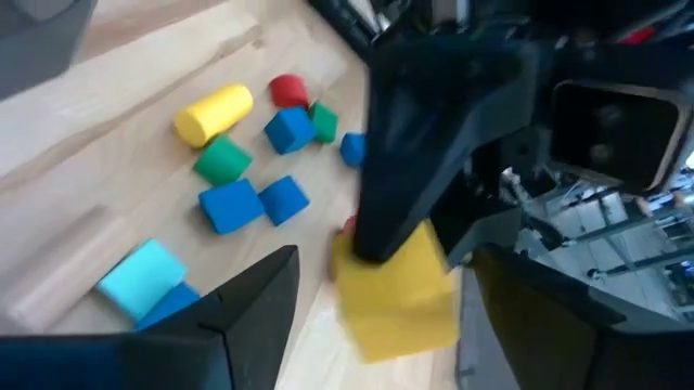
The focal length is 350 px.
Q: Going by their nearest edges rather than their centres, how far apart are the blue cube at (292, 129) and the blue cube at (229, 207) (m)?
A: 0.07 m.
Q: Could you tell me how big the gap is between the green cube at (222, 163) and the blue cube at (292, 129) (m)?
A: 0.05 m.
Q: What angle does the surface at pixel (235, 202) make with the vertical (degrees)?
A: 86 deg.
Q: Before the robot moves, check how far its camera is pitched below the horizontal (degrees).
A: 40 deg.
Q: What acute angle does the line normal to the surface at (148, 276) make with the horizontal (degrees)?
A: 89 deg.
